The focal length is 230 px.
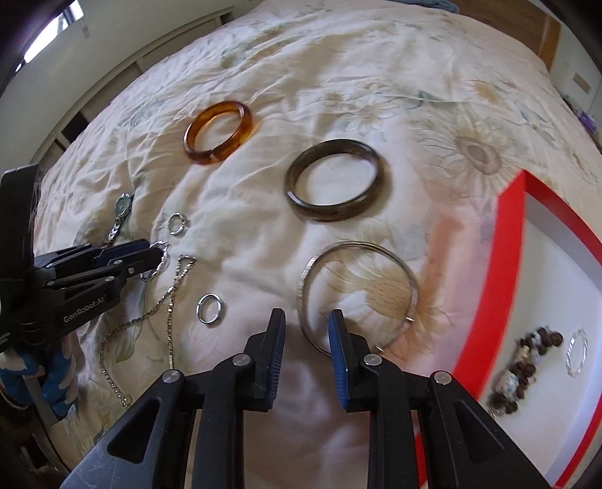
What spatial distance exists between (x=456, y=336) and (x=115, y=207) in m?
0.314

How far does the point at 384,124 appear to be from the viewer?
16.6 centimetres

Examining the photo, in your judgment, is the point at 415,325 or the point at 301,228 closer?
the point at 415,325

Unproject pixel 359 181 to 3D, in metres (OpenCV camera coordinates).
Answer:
(0.037, -0.053, 0.155)

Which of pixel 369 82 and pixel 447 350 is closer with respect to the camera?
pixel 447 350

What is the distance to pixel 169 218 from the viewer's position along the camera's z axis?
0.567ft

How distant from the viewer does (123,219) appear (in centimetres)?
17.5

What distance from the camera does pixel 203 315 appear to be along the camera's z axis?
0.139 m

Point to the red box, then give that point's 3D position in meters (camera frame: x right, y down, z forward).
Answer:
(485, 301), at (0.098, 0.025, 0.098)

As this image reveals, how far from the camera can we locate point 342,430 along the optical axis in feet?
0.332

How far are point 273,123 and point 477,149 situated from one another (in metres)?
0.192

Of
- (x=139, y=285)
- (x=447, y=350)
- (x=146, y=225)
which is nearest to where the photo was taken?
(x=447, y=350)

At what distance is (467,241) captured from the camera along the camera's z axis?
129mm

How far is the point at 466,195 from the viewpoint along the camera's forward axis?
0.454 feet

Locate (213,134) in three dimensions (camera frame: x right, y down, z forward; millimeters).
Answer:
(-93, -122, 195)

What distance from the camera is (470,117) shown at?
6.66 inches

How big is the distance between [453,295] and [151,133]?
0.340 m

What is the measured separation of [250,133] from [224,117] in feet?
0.153
